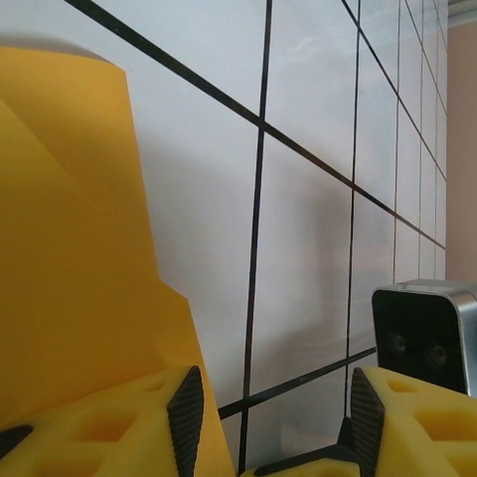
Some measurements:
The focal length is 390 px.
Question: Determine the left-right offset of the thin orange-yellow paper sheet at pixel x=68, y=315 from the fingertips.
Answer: 4 centimeters to the left.

